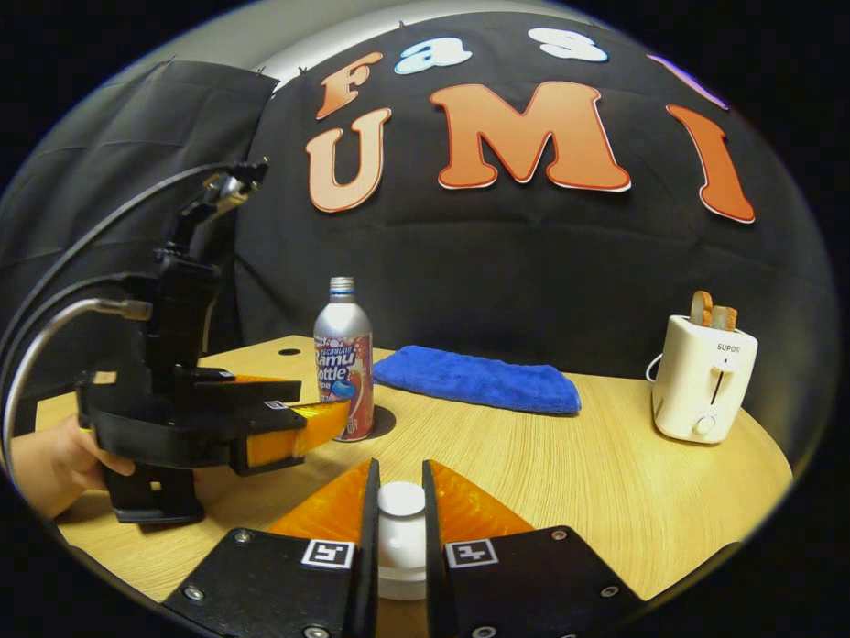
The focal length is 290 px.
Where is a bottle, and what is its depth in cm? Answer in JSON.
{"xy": [343, 371], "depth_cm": 29.7}
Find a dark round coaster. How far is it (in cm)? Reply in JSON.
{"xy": [383, 423], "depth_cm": 37.1}
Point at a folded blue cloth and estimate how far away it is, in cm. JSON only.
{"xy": [477, 379], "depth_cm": 46.8}
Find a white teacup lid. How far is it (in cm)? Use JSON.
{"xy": [401, 502], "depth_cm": 10.8}
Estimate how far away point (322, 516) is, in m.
0.091
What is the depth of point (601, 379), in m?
0.456
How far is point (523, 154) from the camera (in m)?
0.395
